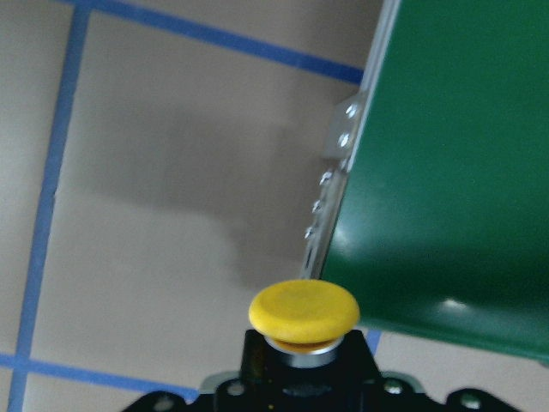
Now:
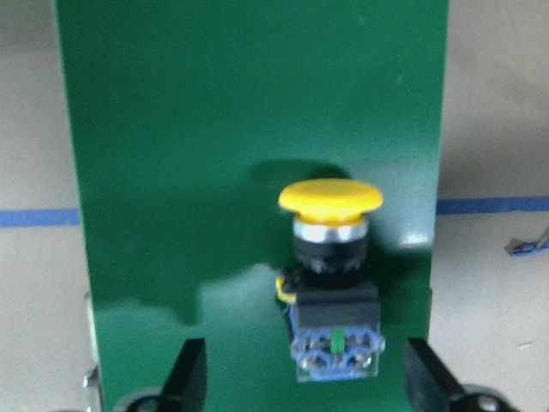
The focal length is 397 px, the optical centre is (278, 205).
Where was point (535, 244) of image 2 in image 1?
out of view
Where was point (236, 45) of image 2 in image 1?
out of view
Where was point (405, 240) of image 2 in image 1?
out of view
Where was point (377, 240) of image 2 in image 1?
out of view
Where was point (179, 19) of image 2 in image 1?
out of view
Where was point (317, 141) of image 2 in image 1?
out of view
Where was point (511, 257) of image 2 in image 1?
out of view
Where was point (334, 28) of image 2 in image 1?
out of view
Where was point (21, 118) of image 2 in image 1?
out of view
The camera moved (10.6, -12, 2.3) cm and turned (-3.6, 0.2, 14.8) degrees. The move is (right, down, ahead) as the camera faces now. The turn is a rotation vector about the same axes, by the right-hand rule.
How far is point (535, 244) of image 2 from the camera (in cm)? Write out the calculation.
In image 1: out of view, so can't triangulate
Estimated depth ≈ 26.8 cm
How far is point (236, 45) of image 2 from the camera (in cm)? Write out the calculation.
In image 1: out of view, so can't triangulate
Estimated depth ≈ 15.2 cm
